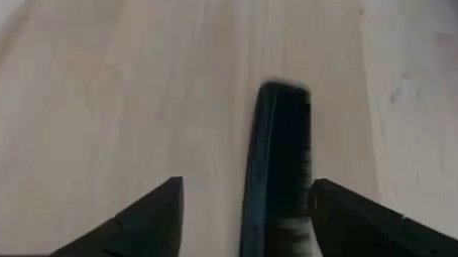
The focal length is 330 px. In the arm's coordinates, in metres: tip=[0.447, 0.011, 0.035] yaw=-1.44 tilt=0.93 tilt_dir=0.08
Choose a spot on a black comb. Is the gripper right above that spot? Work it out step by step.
Black comb: pixel (277, 172)
Spot straight below the gripper: (232, 220)
Error right in the image ≈ 0.021 m
Error up in the image ≈ 0.020 m
Image right, in the arm's axes = (cos(yaw), sin(yaw)) = (cos(-1.44), sin(-1.44)) = (0.130, -0.991)
Image up, in the arm's axes = (-sin(yaw), cos(yaw)) = (0.991, 0.130)
Move = error right · image right + error up · image up = 0.021 · (0.130, -0.991) + 0.020 · (0.991, 0.130) = (0.023, -0.018) m
Goal = tip + move = (0.447, 0.011) + (0.023, -0.018) = (0.470, -0.007) m
Distance to move = √(0.023² + (-0.018)²) = 0.029 m
Lined up (within 0.02 m)? 0.029 ≥ 0.02, so no
